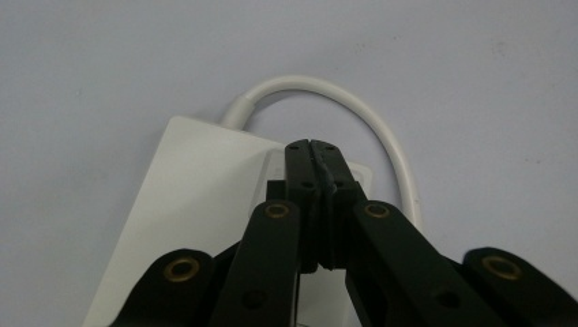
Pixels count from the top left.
The spot at (348, 146) is how far from the spot at (291, 74) (meters)? Answer in a sentence.
Measured in 3D, the distance from the spot at (291, 74) to the spot at (348, 146) is 0.049 metres.
Measure how far the spot at (216, 282) and the spot at (520, 192) are from each other. Use meters. Answer in a sentence.
The actual distance between the spot at (216, 282) and the spot at (520, 192) is close to 0.152 metres.
Where along the depth axis is the spot at (520, 192), counting from the camera (meters)? Answer in a sentence.
Looking through the camera, the spot at (520, 192) is about 0.142 metres away.
What's nearer the camera in this picture, the spot at (45, 175) or the spot at (216, 282)? Answer in a sentence.
Out of the spot at (45, 175) and the spot at (216, 282), closest to the camera is the spot at (216, 282).
